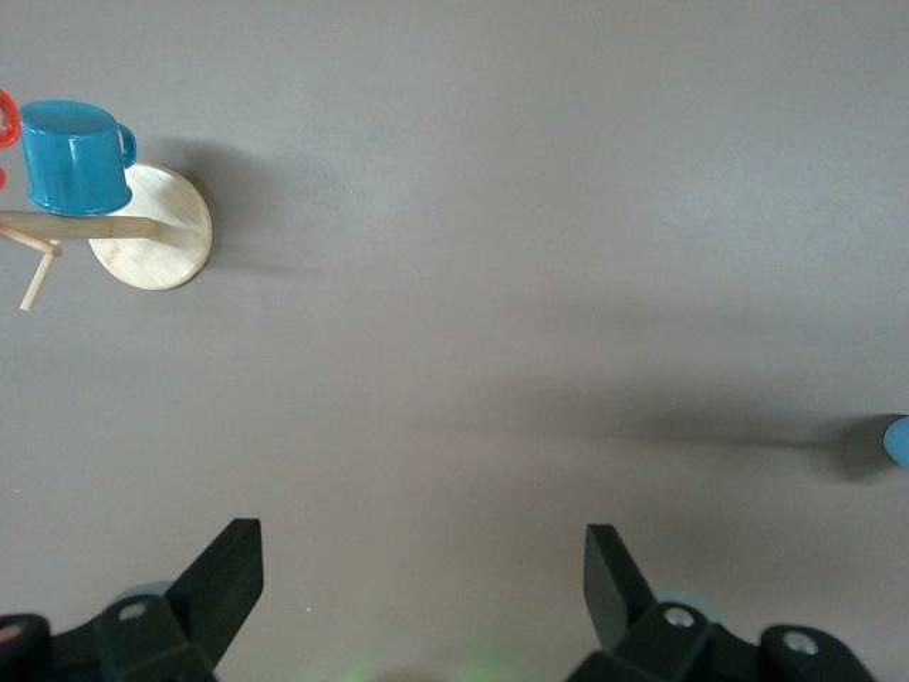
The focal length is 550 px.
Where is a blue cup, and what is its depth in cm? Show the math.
Location: (77, 149)
Edges: (78, 103), (78, 216)
Apparent size = 216 − 103 = 113 px
Real size ≈ 9.0 cm
Depth = focal length × real size / apparent size = 550 × 9.0 / 113 = 43.8 cm
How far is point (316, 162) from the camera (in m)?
0.570
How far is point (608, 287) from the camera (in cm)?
59.4
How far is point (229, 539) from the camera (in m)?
0.138
